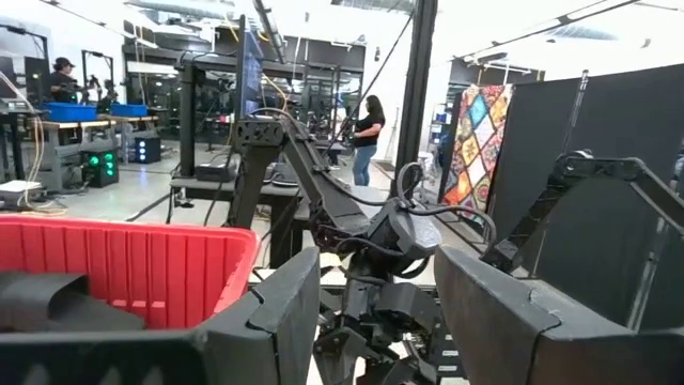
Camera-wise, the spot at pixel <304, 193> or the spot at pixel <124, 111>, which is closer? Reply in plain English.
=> Pretty sure it's the spot at pixel <304, 193>.
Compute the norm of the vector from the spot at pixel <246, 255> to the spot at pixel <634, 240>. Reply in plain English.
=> It's about 2.66 metres.
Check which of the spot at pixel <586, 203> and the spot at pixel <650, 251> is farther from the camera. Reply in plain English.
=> The spot at pixel <586, 203> sits farther back.
